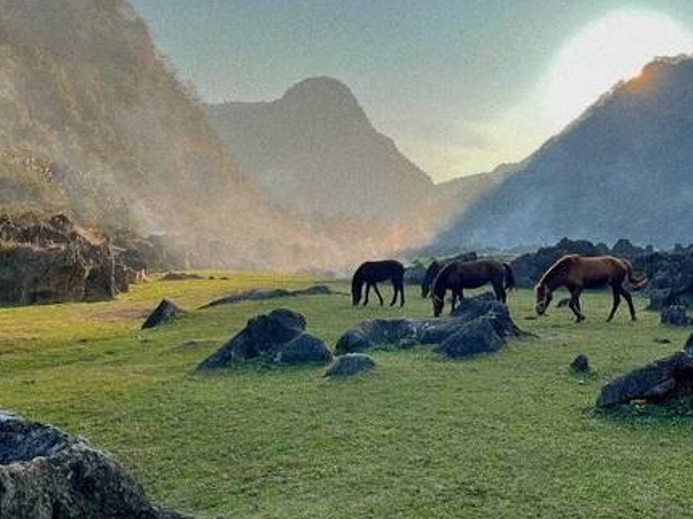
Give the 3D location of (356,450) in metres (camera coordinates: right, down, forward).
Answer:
(0.18, 3.20, 11.86)

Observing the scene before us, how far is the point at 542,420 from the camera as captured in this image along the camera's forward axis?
1314 centimetres

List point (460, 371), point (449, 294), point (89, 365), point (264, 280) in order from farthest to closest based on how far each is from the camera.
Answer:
point (264, 280) → point (449, 294) → point (89, 365) → point (460, 371)

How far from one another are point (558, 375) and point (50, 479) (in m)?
13.2

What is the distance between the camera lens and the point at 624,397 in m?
13.5

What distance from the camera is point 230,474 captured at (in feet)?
36.8

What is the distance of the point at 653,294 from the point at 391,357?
68.6 ft

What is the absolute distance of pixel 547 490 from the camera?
9.47 meters

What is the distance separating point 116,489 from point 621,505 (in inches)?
240

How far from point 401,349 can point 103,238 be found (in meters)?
56.3

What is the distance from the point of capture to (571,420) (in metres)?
13.1

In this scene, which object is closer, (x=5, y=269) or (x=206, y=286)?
(x=5, y=269)

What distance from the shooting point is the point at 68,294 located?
5291 centimetres

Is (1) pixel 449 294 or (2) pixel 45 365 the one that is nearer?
(2) pixel 45 365

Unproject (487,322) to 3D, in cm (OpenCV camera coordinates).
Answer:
(445, 197, 2182)

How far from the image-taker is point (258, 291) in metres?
46.6

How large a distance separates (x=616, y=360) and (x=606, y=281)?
470 inches

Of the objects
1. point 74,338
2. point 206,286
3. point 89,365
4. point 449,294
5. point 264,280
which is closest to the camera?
point 89,365

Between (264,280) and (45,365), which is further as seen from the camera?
(264,280)

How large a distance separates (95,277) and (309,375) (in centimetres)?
4115

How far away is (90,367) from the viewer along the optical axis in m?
22.9

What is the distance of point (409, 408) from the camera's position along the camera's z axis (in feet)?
47.4

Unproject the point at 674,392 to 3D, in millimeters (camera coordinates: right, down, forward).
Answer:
(6426, 2617, 13463)
